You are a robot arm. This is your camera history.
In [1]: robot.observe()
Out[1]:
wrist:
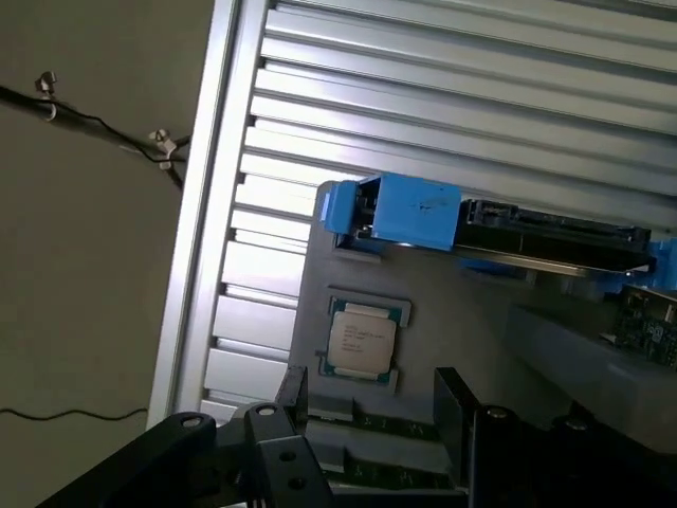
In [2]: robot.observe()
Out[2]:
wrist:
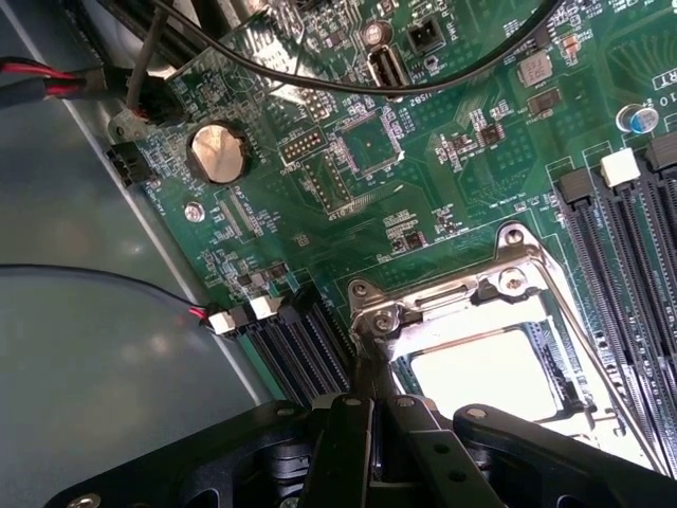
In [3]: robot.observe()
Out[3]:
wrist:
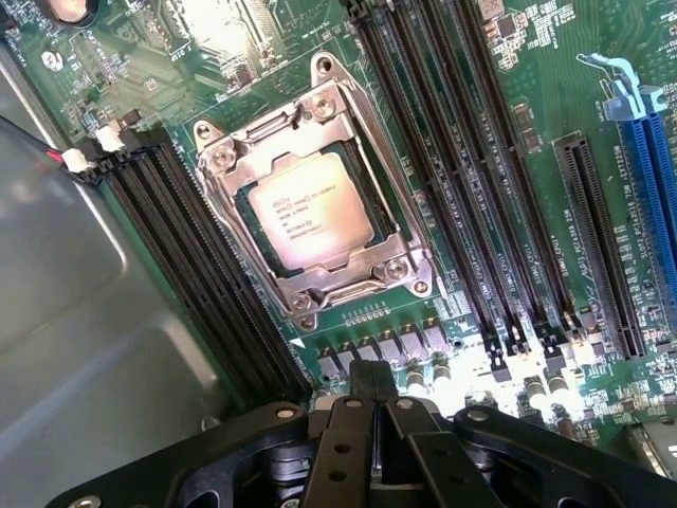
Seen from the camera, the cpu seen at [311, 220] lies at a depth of 168 mm.
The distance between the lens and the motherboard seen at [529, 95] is 143 mm.
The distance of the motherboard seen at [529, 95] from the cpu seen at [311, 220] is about 91 mm.
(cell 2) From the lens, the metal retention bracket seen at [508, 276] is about 134 mm away.
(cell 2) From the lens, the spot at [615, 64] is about 109 mm away.
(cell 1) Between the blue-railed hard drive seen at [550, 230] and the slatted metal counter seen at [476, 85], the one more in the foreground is the blue-railed hard drive.
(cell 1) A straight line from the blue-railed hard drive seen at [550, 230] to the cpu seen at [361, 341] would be 159 mm long.
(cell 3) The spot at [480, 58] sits 139 mm from the camera.
